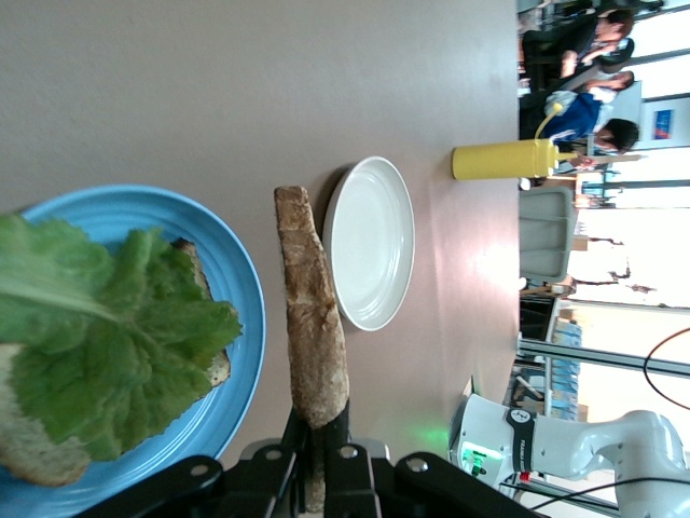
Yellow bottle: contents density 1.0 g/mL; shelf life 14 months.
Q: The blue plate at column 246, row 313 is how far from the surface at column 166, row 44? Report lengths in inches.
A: ~7.8 inches.
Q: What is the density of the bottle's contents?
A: 1.0 g/mL
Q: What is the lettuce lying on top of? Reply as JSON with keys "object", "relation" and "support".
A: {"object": "lettuce", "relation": "on", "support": "bread"}
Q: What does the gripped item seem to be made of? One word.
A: Bread
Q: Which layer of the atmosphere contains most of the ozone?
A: The stratosphere
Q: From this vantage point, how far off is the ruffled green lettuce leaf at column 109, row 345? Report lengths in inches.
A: ~8.6 inches.
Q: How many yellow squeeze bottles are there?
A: There is one yellow squeeze bottle.
